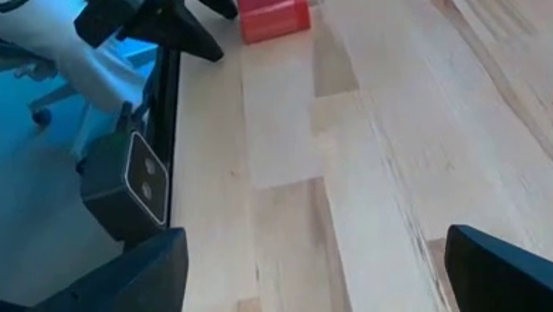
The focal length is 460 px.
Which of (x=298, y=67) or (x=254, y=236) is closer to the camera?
(x=254, y=236)

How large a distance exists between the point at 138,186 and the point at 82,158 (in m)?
1.505

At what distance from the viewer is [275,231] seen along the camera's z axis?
25.5cm

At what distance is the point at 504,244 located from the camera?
9.2 centimetres

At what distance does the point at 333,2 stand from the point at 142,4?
0.577 ft

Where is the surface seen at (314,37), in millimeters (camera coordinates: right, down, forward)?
(31, -96, 373)

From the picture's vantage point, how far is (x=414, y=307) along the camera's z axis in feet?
0.692

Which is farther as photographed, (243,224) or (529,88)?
(529,88)

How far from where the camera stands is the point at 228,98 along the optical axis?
344 millimetres

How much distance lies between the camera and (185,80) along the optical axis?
0.371m

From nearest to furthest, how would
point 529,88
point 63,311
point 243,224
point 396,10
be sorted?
point 63,311
point 243,224
point 529,88
point 396,10

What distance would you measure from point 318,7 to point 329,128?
15.1 cm

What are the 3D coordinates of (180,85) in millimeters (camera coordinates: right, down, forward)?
(-76, -56, 367)

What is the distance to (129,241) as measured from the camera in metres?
0.256

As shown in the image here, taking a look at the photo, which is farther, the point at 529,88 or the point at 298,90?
the point at 298,90

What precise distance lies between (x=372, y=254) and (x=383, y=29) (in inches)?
7.93

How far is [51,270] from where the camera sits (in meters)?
1.331

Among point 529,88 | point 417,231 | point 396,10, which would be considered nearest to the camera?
point 417,231

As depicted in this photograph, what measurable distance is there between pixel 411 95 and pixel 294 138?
8.4cm

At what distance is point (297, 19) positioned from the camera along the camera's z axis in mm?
373

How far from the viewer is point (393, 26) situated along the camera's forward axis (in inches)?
14.22

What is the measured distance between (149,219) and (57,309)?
18.5 cm

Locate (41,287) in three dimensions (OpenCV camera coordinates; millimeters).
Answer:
(-668, 374, 1300)
